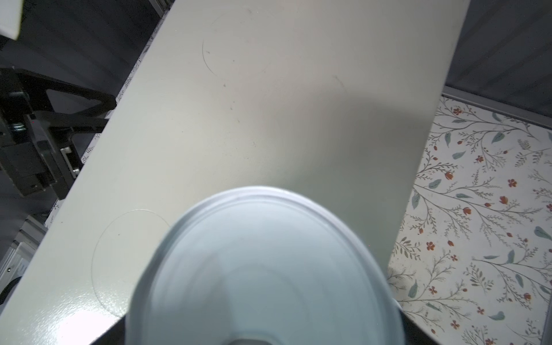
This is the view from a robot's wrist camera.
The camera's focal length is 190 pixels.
What is the direct line distance between the spot at <481, 118> and the spot at <168, 128>? Measure in m. Reply in plain English.
Just about 0.644 m.
What is the direct line distance between the spot at <173, 301> and the spot at <436, 32>? Measure in m. Reply in plain English.
Just about 0.208 m.
What is the direct line distance between the spot at <335, 43> and the spot at <434, 273>? Measure in m. Reply in plain English.
Just about 0.486 m.
which is nearer, the spot at <168, 128> or the spot at <173, 301>
Reply in plain English.
The spot at <173, 301>, I think.
Tell me: the spot at <434, 273> or the spot at <158, 60>, which is nearer the camera? Reply in plain English.
The spot at <158, 60> is closest.
